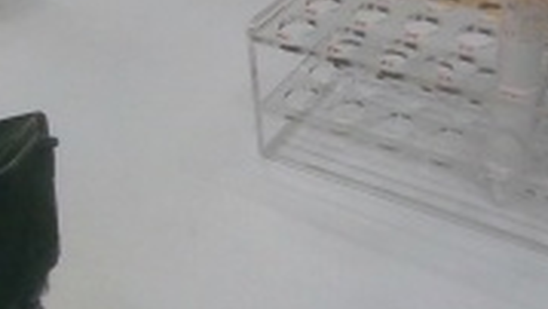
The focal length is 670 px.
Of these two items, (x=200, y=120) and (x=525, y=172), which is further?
(x=200, y=120)

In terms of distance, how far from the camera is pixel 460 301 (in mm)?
256

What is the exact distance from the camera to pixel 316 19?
0.292 metres

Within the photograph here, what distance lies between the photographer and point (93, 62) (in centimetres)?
41.3

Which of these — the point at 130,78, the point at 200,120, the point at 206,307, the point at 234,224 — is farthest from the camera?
the point at 130,78

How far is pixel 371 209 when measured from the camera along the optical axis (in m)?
0.297

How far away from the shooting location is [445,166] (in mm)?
305

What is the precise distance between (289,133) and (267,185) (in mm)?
38

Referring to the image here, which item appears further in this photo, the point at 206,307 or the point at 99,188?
the point at 99,188

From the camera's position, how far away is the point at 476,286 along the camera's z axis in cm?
26.0

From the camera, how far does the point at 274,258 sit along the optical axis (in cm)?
28.0

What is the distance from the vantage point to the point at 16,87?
399 millimetres

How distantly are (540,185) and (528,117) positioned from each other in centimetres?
3.7

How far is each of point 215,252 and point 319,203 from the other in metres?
0.052

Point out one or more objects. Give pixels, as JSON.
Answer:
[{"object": "clear plastic rack", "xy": [375, 81]}]

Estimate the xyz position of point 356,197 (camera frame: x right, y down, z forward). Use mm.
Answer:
(38, 19, 304)

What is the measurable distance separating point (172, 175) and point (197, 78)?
86 mm

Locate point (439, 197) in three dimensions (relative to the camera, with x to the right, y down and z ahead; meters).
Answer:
(0.074, 0.019, 0.298)
